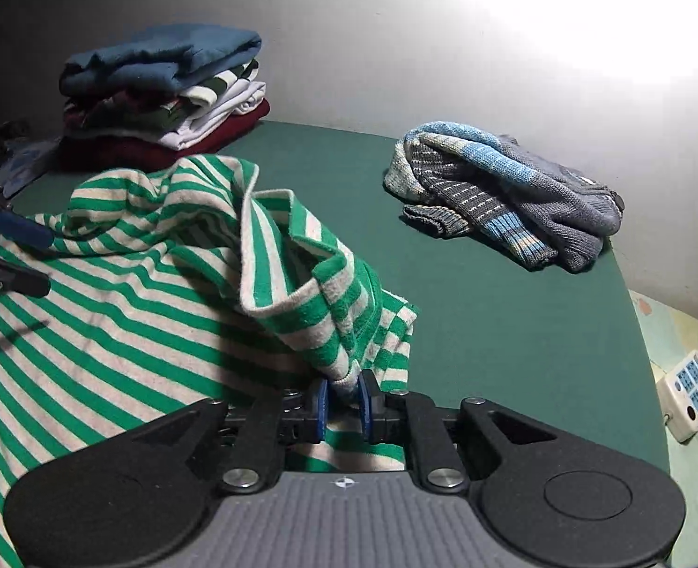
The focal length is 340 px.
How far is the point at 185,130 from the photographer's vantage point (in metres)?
0.333

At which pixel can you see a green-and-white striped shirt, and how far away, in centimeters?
(128, 286), 20.8 centimeters

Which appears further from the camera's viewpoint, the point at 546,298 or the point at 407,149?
the point at 407,149

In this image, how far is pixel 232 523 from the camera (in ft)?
0.144

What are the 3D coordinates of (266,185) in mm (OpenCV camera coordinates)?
(-84, -101, 339)

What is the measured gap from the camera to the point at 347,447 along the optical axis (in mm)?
150

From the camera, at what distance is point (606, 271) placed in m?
0.287

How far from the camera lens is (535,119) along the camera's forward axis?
15.45 inches

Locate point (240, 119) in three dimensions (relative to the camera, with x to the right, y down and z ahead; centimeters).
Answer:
(-14.4, -22.0, 41.3)

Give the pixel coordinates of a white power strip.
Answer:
(690, 394)

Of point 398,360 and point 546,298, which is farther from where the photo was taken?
point 546,298

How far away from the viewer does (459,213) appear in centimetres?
29.7

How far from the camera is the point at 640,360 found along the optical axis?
205 mm

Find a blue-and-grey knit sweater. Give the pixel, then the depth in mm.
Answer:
(503, 188), 289 mm

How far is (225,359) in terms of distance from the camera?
183 millimetres

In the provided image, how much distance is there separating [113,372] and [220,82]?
1.086 feet

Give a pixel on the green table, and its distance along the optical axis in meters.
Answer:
(512, 343), 0.212 meters

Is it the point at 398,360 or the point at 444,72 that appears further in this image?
the point at 444,72

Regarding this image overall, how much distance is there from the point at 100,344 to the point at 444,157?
327mm

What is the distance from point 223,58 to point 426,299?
13.71 inches

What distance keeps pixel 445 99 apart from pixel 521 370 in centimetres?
38.1
